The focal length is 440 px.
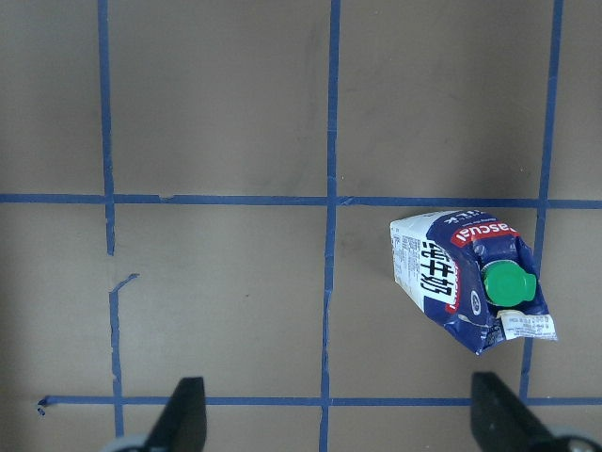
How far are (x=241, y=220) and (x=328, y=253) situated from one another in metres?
0.10

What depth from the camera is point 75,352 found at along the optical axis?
1.666 ft

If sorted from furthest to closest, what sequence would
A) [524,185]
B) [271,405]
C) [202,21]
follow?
[271,405]
[524,185]
[202,21]

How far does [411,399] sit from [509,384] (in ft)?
0.39

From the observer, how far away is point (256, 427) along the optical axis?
525mm

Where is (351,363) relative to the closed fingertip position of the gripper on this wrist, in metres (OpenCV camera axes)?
(0.045, 0.104, 0.355)

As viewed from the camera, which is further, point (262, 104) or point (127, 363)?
point (127, 363)

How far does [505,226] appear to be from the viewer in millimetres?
330

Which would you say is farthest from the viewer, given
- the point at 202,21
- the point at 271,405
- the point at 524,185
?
the point at 271,405

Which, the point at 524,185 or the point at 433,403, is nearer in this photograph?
the point at 524,185

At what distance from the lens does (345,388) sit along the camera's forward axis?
51.9cm

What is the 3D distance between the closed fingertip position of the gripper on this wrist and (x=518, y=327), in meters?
0.20

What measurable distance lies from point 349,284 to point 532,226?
0.22 m

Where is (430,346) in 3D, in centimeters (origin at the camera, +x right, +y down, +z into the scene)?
(14.9, 14.1, 51.3)

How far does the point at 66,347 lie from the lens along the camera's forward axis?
0.51 m

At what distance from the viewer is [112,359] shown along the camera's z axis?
51.0 centimetres

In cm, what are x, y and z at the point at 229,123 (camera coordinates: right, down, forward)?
(-8.0, -11.0, 47.3)

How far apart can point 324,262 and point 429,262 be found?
143 mm

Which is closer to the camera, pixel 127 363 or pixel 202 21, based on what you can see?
pixel 202 21

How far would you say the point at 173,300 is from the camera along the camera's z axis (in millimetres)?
501

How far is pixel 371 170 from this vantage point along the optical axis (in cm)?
48.3

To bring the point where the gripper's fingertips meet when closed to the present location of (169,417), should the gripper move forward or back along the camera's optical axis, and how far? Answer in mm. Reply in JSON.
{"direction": "back", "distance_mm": 42}

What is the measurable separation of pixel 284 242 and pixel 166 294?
14.8cm

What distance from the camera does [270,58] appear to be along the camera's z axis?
0.46m

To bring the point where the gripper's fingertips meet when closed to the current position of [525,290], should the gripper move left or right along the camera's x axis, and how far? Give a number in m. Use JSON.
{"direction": "right", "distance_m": 0.143}

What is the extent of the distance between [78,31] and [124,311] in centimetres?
30.6

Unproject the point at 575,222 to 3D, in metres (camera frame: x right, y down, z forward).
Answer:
(0.309, -0.004, 0.495)
